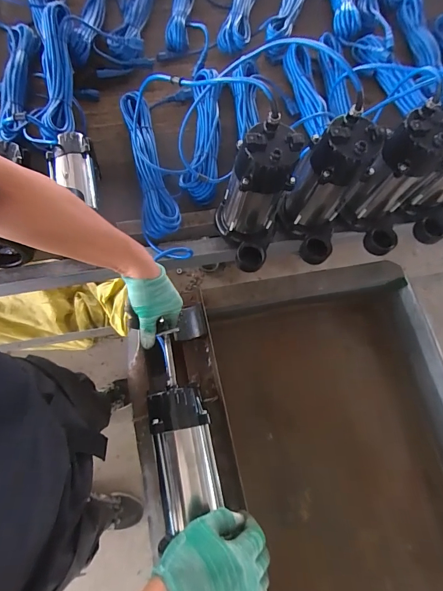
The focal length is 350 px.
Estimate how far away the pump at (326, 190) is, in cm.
63.1
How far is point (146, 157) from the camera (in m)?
0.709
